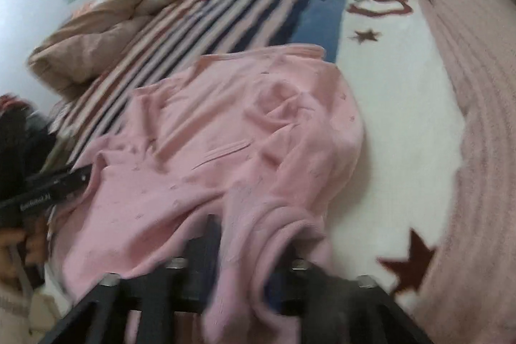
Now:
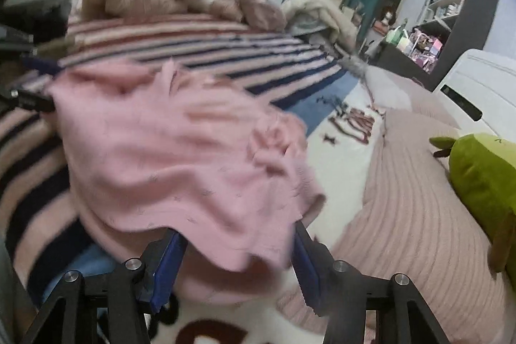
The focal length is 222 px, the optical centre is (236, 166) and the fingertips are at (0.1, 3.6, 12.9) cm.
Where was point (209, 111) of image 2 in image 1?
[198, 115]
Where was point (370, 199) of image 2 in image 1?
[471, 105]
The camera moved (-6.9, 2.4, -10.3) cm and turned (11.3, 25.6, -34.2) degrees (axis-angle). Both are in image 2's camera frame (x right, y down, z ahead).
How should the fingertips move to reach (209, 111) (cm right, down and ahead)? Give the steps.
Same point in image 1: (198, 115)
Lens distortion: small
Without the rotation = (198, 115) rotated by (-11.3, -25.6, 34.2) degrees = (119, 108)
Disparity in x = 119 - 209 = -90 px
Pixels from centre = 119 - 236 = -117 px
Depth = (focal length × move right - pixels from centre × move ahead) / disparity = (222 × (-6.9) - (-117) × (-10.3)) / (-90) = (-1531.8 - 1205.1) / (-90) = -2736.9 / (-90) = 30.4 cm
Right of the camera ≈ -3.8 cm
Down from the camera ≈ -7.8 cm
Offset = (right, down, depth) - fingertips = (-3.8, -7.8, 30.4) - (0.1, 3.6, 12.9) = (-3.9, -11.4, 17.5) cm
Between the fingers? no
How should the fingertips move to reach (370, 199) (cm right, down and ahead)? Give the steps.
Same point in image 1: (471, 105)
Lens distortion: too large to triangulate
Depth ≈ 24.9 cm
Right of the camera ≈ 17.6 cm
Down from the camera ≈ 4.3 cm
Offset = (right, down, depth) - fingertips = (17.6, 4.3, 24.9) - (0.1, 3.6, 12.9) = (17.5, 0.7, 12.0) cm
Between the fingers? no
